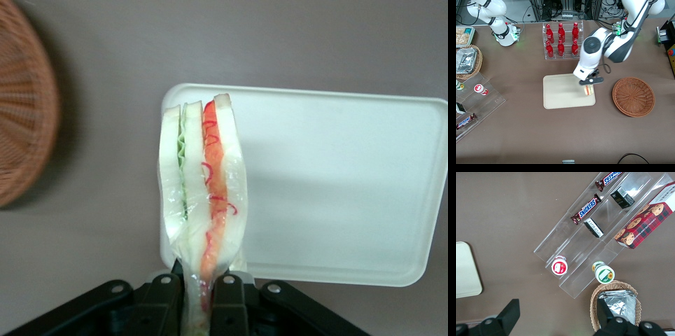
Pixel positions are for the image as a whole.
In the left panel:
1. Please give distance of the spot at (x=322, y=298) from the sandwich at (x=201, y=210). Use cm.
35.3 centimetres
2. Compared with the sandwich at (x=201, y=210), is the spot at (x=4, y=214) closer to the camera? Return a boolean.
false
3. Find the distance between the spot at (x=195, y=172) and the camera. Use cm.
14.4 centimetres
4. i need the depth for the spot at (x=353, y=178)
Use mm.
367 millimetres
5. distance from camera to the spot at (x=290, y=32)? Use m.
0.336 metres
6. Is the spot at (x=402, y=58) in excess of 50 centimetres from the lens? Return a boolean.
false
